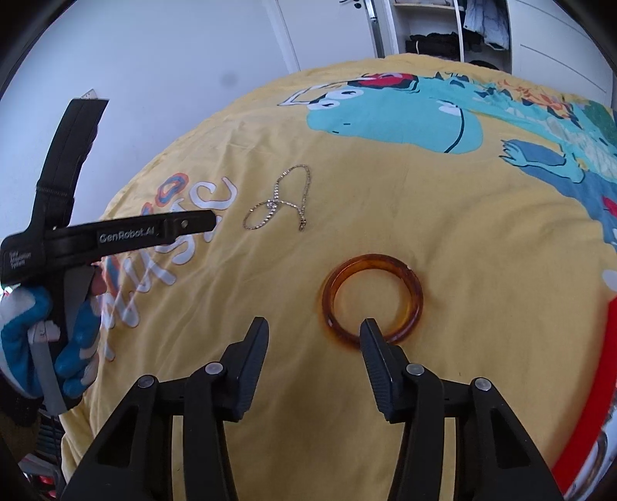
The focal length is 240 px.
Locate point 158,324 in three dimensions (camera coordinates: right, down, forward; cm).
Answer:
(-16.0, 6.3, 20.1)

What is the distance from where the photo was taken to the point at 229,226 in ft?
0.86

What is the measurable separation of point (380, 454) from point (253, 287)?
0.550 feet

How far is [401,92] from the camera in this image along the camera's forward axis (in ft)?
1.29

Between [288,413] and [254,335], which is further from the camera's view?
[288,413]

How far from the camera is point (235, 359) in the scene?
82 millimetres

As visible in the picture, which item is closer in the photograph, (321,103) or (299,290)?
(299,290)

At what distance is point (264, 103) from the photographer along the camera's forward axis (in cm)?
55.0

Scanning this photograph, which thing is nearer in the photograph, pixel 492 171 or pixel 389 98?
pixel 492 171

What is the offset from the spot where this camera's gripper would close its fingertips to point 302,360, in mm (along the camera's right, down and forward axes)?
(-9, 32, 30)

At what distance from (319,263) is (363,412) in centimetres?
12.3

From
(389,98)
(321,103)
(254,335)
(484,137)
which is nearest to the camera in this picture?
(254,335)

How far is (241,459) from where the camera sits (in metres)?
0.12

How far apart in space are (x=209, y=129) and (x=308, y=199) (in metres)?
0.51

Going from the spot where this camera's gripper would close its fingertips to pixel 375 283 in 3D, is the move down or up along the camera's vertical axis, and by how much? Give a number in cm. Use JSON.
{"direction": "up", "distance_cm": 2.1}

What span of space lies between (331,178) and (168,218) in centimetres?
19.1

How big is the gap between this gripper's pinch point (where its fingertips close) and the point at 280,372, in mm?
56

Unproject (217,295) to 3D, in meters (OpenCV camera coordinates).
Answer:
(-0.091, 0.030, 0.210)

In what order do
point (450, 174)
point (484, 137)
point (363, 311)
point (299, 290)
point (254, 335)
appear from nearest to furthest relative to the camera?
point (254, 335)
point (363, 311)
point (299, 290)
point (450, 174)
point (484, 137)

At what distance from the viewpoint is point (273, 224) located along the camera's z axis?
246mm

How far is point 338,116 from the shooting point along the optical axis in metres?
0.36

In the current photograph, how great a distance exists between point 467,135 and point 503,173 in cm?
9.9

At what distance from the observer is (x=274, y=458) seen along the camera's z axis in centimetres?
11.9

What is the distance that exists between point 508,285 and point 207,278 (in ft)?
0.90

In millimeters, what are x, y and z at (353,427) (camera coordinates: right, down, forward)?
(25, 104, 123)

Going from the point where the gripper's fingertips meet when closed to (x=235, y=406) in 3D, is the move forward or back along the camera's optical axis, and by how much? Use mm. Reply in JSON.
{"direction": "back", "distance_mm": 67}

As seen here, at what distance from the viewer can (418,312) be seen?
0.497 ft
